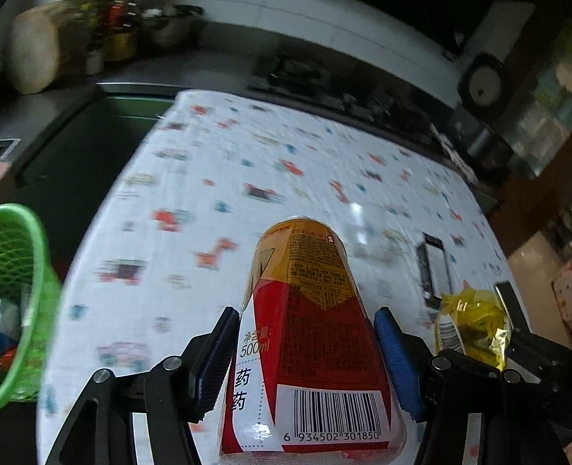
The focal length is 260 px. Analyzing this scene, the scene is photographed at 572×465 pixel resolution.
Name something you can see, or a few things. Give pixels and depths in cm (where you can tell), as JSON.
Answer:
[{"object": "wrapper", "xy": [471, 322], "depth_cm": 14.7}, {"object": "box", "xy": [434, 267], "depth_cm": 32.8}, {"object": "green mesh bin", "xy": [2, 305]}, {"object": "clear cup", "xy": [358, 238]}]

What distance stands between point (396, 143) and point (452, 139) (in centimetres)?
40.6

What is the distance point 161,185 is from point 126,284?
0.145m

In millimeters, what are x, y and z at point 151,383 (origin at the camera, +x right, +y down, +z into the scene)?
(-42, 45, 62)

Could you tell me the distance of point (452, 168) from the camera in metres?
0.743

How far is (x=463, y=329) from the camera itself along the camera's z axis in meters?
0.149

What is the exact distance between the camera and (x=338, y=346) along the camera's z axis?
0.086 m

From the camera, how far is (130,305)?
211 millimetres

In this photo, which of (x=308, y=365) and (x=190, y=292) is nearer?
(x=308, y=365)

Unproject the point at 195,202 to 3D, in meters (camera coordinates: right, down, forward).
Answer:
(-0.114, -0.038, 0.311)

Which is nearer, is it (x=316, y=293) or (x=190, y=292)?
(x=316, y=293)

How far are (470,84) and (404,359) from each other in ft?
4.052

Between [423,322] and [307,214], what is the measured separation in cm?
21.3

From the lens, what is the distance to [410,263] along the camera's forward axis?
349 millimetres

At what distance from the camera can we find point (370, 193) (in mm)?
428

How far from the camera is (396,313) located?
0.939ft

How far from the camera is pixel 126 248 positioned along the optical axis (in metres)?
0.244

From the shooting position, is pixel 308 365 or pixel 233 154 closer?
pixel 308 365
